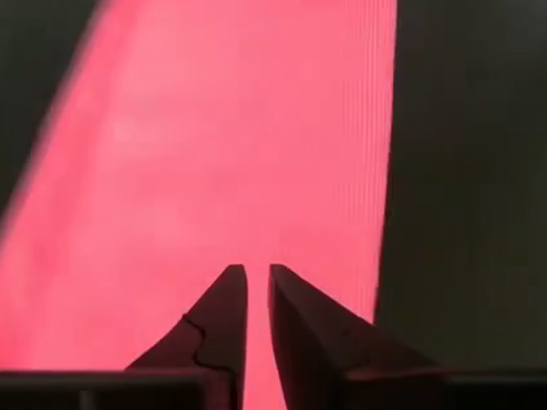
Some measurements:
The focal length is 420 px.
3D distance between the point at (361, 163) and the point at (402, 62): 0.067 m
depth reading for the point at (256, 62): 0.223 m
the point at (361, 163) depth (from camera): 0.207 m
distance the point at (128, 109) to the point at (256, 62): 0.071 m
camera depth of the point at (387, 133): 0.216 m
the point at (51, 75) z distance from camera: 0.210 m
the point at (128, 109) depth estimate: 0.205 m
the point at (402, 62) depth from viewpoint: 0.233 m
